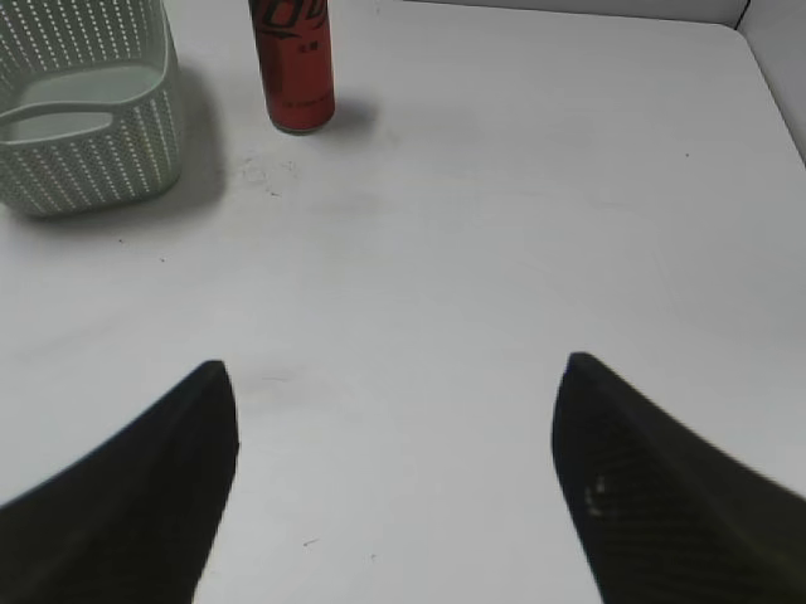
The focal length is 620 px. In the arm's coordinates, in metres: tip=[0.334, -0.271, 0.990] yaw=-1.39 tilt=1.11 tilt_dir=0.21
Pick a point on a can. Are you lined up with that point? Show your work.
Can: pixel (294, 63)
Going straight down, the gripper lands: below the picture
Gap right in the picture: about -0.085 m
Gap up in the picture: about 0.384 m
Picture right, in the arm's axes = (cos(yaw), sin(yaw)) = (cos(-1.39), sin(-1.39)) = (0.180, -0.984)
Picture up, in the arm's axes = (-sin(yaw), cos(yaw)) = (0.984, 0.180)
Move = gap right * picture right + gap up * picture up = -0.085 * (0.180, -0.984) + 0.384 * (0.984, 0.180) = (0.363, 0.153) m
Goal = tip + move = (0.334, -0.271) + (0.363, 0.153) = (0.697, -0.118) m
Length of the move = sqrt(0.363^2 + 0.153^2) = 0.394 m
Lined up (within 0.02 m)? 0.394 >= 0.02, so no
